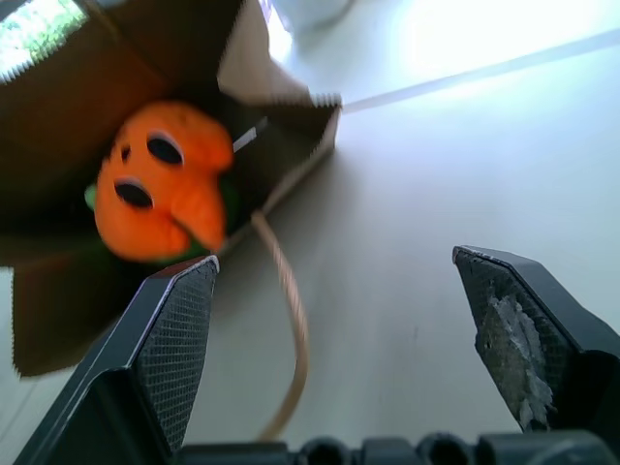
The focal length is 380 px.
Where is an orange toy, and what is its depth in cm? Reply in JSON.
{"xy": [158, 201], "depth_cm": 20.1}
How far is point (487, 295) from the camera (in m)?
0.09
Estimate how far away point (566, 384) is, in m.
0.06
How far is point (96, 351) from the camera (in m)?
0.06
